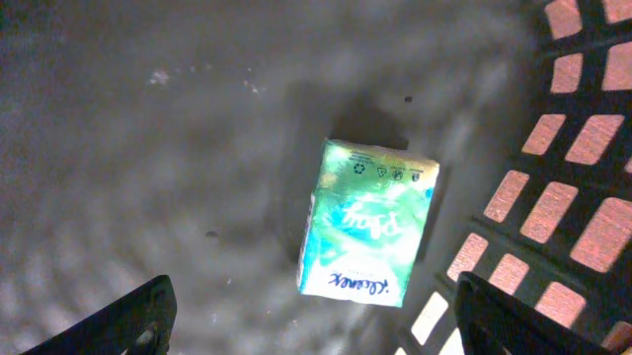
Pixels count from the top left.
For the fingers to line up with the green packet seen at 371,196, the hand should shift 2.5 cm to the right.
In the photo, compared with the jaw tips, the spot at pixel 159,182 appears higher.
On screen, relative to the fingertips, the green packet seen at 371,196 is higher.
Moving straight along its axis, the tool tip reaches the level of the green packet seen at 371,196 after 5.2 cm.
